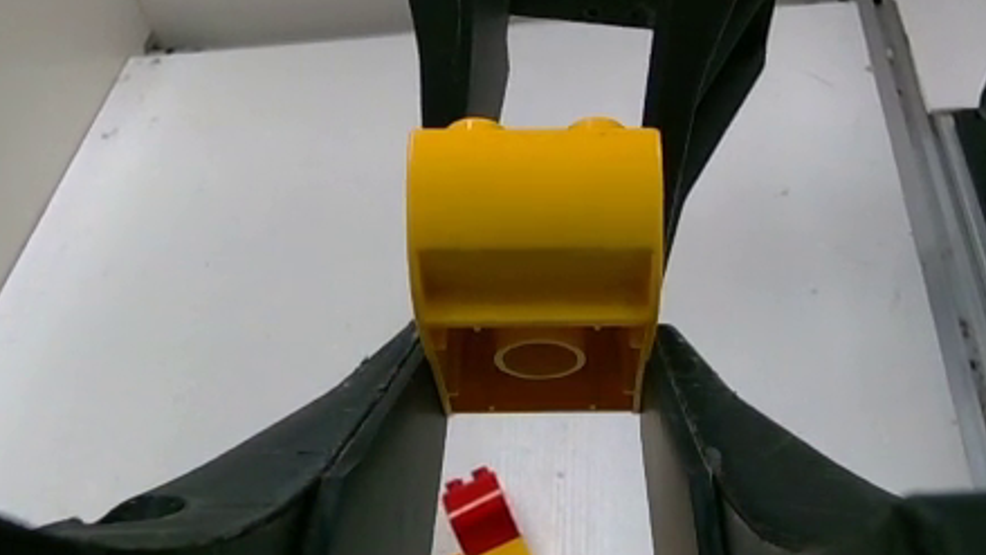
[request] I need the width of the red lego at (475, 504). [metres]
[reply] 0.03 metres.
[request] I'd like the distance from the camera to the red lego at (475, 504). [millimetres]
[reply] 472 millimetres.
